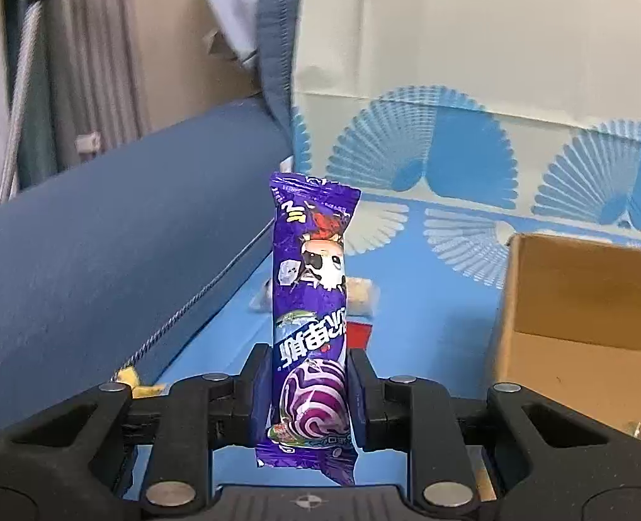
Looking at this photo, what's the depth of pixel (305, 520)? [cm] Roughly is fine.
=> 5 centimeters
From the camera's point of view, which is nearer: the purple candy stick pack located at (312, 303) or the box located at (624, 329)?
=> The purple candy stick pack
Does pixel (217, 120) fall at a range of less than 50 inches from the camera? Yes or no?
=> Yes
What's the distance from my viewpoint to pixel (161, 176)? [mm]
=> 463 millimeters
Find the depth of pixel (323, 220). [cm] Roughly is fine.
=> 16 centimeters
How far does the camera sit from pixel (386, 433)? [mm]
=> 95 millimeters
